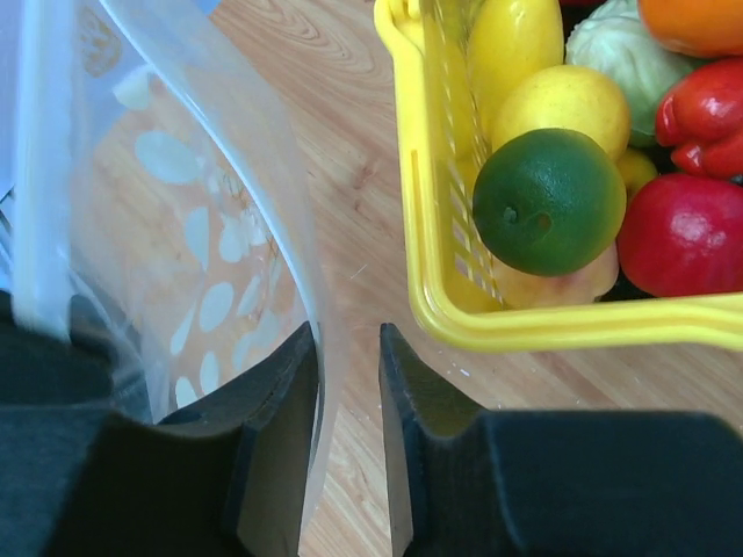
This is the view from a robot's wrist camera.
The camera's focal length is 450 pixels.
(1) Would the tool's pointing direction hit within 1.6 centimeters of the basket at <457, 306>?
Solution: no
